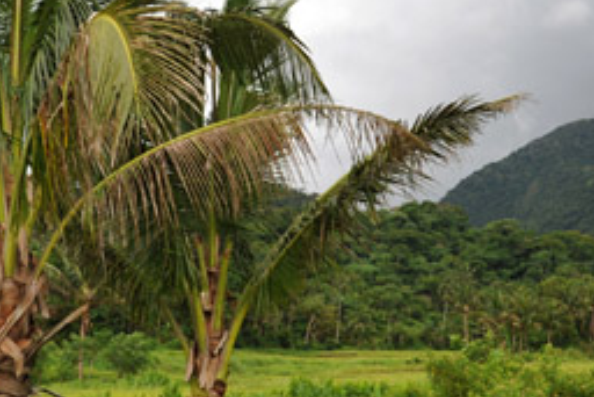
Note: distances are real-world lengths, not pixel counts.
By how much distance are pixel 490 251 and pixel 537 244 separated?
3.65 m

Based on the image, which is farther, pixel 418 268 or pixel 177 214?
pixel 418 268

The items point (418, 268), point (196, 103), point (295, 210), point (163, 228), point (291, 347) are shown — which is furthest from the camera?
point (418, 268)

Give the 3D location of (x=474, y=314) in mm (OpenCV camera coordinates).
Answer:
(10802, 6978, 46022)

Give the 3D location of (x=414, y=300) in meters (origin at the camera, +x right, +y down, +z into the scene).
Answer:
(7.92, 6.84, 51.09)

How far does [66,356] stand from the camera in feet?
91.7

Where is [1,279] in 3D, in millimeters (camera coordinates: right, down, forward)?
(-2232, 601, 5509)

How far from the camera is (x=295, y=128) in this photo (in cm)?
578

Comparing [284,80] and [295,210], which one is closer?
[284,80]

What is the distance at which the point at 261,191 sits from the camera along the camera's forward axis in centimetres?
711

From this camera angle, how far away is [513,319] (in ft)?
148

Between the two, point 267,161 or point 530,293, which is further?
point 530,293

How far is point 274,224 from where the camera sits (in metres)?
8.31

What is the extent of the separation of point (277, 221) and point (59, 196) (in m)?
3.04

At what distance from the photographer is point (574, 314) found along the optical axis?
45740mm

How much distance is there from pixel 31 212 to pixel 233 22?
2583 millimetres

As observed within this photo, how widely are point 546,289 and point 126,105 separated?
152 ft

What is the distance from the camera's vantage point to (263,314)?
8.36 metres

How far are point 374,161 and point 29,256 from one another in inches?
125

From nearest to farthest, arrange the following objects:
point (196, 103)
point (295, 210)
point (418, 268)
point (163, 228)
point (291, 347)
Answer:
point (196, 103)
point (163, 228)
point (295, 210)
point (291, 347)
point (418, 268)

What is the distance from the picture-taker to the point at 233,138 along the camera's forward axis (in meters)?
5.64

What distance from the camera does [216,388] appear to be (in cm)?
749

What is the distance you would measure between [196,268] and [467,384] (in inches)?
146
